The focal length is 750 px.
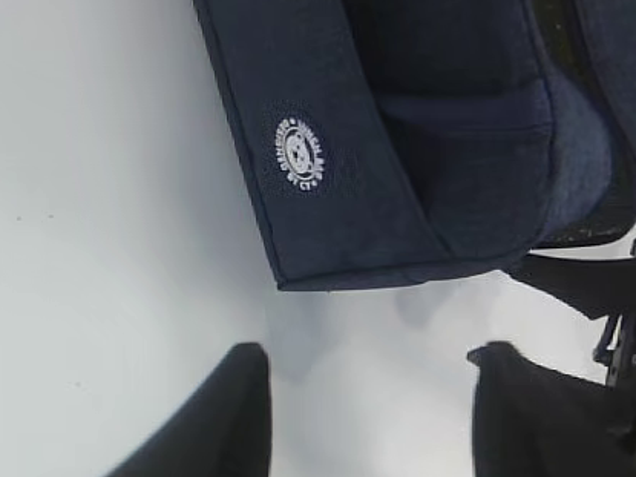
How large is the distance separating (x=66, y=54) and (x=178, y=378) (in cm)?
13.4

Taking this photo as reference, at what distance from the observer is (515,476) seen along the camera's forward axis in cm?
9.5

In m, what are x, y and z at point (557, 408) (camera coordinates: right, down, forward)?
(0.030, 0.021, 0.094)

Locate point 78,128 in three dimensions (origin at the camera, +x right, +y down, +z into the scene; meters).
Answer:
(-0.092, -0.043, 0.295)

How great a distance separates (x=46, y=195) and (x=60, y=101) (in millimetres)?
36

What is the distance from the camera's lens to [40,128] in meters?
0.289

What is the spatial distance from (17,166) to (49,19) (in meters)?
0.057

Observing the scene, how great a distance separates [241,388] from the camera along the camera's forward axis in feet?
0.331

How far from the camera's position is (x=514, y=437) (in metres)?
0.095

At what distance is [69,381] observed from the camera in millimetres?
294

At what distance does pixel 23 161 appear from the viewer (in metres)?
0.287

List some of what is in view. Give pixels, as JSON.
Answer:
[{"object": "bag", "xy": [436, 85]}]

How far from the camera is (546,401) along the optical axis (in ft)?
0.316

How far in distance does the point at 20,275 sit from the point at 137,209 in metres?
0.049

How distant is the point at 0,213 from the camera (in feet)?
0.930
